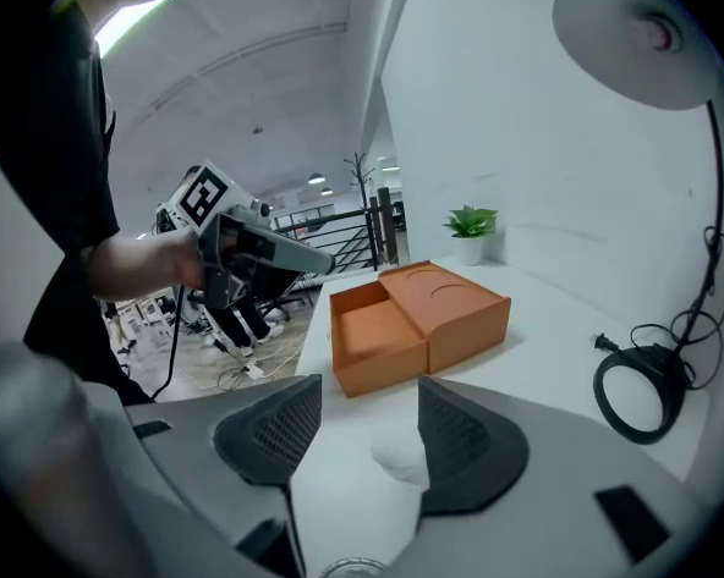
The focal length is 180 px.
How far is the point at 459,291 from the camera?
0.967 feet

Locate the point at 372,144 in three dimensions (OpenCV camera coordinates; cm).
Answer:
(17.6, -259.1, 279.5)

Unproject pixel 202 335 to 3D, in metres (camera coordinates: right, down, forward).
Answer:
(-2.268, 0.665, 2.113)

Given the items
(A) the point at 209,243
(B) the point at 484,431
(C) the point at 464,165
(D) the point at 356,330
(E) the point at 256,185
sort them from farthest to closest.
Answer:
(E) the point at 256,185 > (C) the point at 464,165 > (D) the point at 356,330 > (A) the point at 209,243 > (B) the point at 484,431

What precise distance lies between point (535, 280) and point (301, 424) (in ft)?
1.94

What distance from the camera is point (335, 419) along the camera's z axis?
7.97 inches

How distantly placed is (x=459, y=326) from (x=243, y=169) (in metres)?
5.53

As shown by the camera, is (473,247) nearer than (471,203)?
Yes

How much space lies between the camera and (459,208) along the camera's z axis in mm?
707

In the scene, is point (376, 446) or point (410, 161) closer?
point (376, 446)

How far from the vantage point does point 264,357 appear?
5.025ft

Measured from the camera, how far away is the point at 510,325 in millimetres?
277

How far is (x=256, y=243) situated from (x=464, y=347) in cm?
29.1

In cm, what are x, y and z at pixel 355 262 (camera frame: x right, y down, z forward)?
(-11.8, -47.0, 317.9)

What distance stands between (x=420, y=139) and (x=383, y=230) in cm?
191.6

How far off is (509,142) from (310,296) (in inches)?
106.41

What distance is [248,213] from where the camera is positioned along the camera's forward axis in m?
0.19

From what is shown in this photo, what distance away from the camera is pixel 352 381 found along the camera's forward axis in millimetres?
218

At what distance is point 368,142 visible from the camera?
2.65 metres

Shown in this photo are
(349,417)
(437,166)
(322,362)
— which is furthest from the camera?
(437,166)

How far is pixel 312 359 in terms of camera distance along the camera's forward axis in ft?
1.03

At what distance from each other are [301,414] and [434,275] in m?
0.35

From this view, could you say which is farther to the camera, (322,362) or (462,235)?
(462,235)
